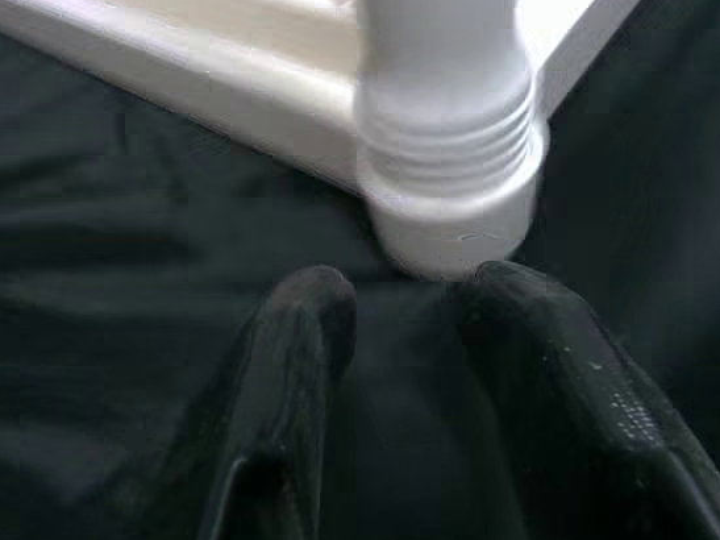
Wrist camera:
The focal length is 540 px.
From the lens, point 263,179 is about 0.164 meters away.
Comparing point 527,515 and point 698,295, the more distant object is point 698,295.
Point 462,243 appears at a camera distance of 0.116 meters.
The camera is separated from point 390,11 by 0.089 meters.
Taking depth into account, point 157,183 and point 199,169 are 0.015 meters apart.
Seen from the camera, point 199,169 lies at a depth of 0.175 meters.
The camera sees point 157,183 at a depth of 0.175 meters.
